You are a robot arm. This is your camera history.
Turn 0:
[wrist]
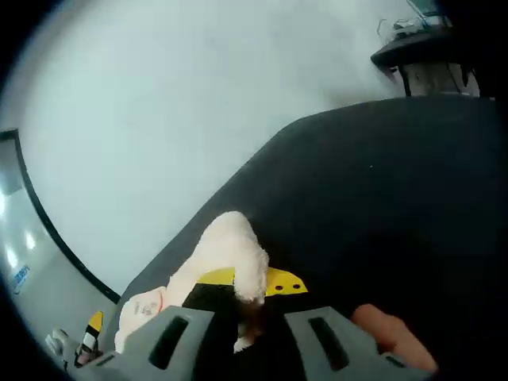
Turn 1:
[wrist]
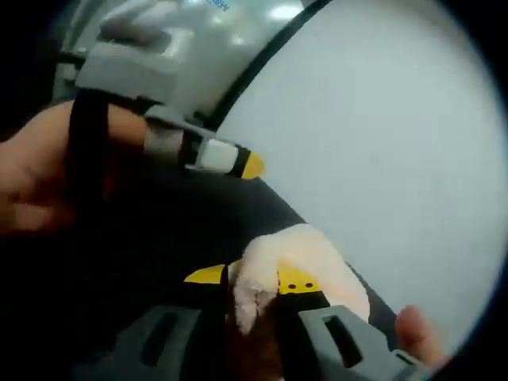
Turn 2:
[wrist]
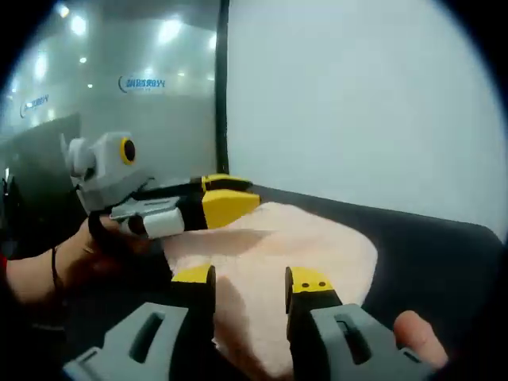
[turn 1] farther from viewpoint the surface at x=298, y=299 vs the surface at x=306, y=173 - the surface at x=306, y=173
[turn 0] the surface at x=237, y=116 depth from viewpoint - 509 mm
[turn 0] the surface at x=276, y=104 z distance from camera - 522 mm
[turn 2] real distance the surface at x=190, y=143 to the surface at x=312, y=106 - 593 mm
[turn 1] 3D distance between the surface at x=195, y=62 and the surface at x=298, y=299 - 733 mm
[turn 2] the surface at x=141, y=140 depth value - 604 mm
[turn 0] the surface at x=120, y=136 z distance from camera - 429 mm
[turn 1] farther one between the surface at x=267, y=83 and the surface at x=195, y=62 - the surface at x=267, y=83
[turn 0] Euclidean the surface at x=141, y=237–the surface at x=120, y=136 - 399 mm
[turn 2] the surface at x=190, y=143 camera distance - 776 mm
